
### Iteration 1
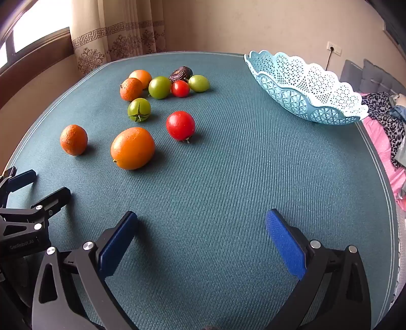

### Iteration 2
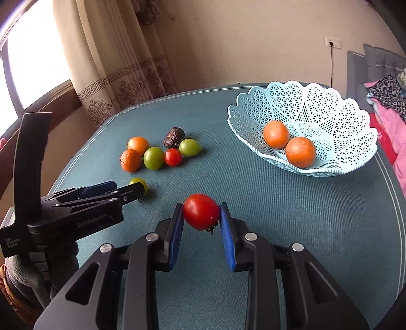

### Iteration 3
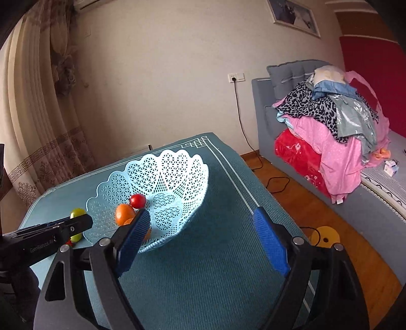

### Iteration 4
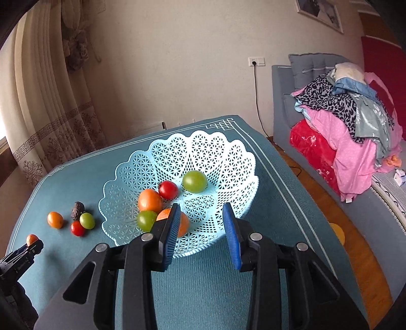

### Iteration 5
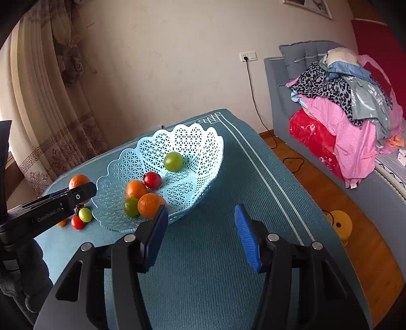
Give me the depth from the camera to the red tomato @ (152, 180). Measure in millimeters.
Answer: 237 mm.
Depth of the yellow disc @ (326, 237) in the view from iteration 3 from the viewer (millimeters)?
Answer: 662 mm.
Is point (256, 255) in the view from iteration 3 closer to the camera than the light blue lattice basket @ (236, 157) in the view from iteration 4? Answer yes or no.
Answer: Yes.
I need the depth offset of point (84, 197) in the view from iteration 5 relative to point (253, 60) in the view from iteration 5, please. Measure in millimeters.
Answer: -1045 mm.
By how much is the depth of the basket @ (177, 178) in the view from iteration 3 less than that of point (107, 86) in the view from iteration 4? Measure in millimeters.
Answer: 765 mm.
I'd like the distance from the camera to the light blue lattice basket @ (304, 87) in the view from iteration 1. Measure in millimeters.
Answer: 229 mm.
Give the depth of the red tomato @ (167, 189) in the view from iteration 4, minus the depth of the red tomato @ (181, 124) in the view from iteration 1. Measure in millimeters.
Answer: 80 mm.
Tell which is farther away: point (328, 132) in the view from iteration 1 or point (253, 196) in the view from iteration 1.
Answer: Point (328, 132) in the view from iteration 1.
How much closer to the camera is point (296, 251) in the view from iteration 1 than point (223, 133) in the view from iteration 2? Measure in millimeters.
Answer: 201 mm.
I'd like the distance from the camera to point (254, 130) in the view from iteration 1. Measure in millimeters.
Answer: 164 mm.
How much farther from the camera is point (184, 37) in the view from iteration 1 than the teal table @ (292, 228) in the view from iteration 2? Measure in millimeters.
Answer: 885 mm.
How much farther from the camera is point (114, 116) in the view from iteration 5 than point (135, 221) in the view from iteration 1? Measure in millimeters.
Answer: 1125 mm.
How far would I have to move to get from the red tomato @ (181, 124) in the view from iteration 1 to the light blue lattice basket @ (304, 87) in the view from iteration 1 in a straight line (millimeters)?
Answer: 268 mm.
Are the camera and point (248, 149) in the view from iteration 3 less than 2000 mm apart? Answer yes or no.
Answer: Yes.
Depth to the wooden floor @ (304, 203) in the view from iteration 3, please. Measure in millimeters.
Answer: 998 mm.
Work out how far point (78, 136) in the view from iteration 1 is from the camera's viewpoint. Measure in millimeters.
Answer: 133 mm.
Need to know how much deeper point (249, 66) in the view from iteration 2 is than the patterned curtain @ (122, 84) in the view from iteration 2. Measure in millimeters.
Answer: 428 mm.
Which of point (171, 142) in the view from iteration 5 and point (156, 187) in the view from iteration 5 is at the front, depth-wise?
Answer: Point (156, 187) in the view from iteration 5.
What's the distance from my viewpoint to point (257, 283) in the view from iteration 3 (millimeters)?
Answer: 121 mm.
